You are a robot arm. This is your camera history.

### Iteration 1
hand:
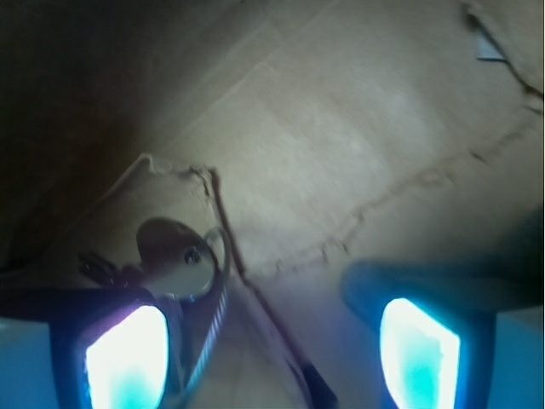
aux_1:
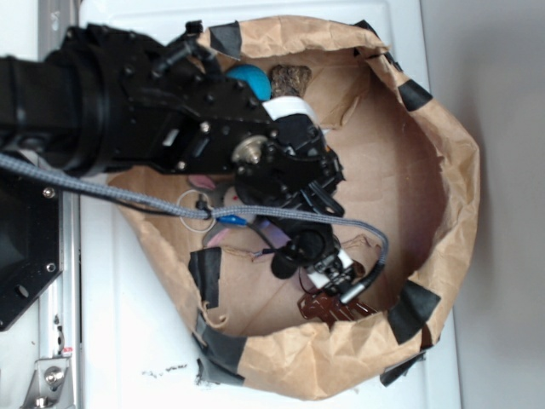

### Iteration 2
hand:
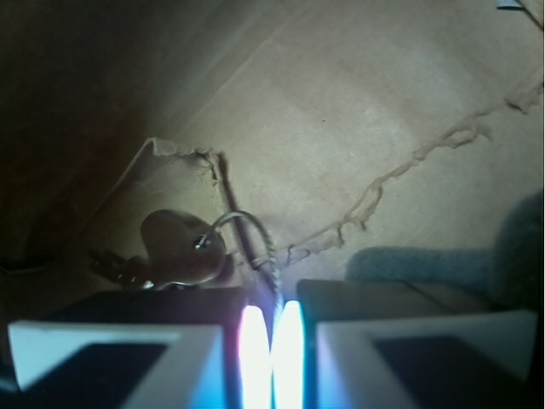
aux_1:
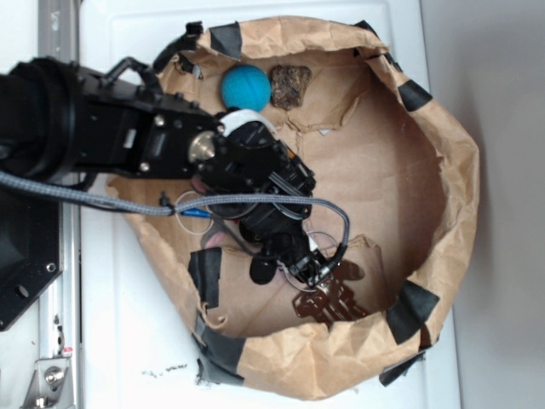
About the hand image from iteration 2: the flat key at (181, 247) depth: 9 cm
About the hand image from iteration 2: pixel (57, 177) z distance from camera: 11 cm
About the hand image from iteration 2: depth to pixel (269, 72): 9 cm
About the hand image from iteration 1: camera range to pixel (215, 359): 9 cm
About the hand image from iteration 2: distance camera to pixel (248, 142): 9 cm
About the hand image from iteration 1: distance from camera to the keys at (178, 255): 10 cm
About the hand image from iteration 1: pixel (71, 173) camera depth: 11 cm
